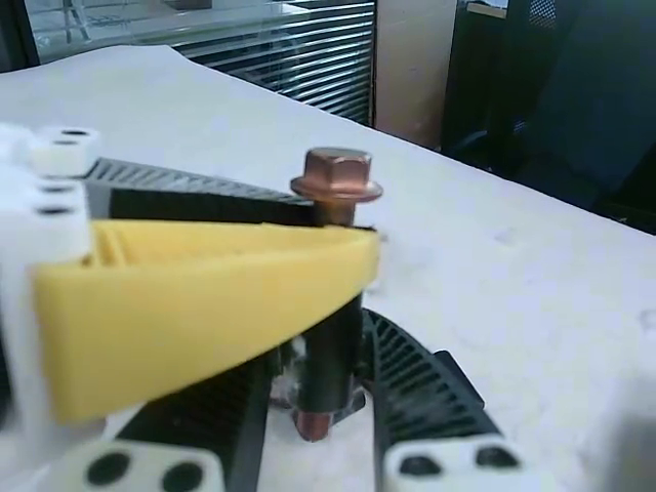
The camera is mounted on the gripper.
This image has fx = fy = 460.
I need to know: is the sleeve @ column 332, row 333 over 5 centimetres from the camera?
yes
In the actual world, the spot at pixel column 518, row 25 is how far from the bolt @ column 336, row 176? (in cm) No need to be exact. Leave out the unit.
59
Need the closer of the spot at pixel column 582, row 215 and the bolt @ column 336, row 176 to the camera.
bolt @ column 336, row 176
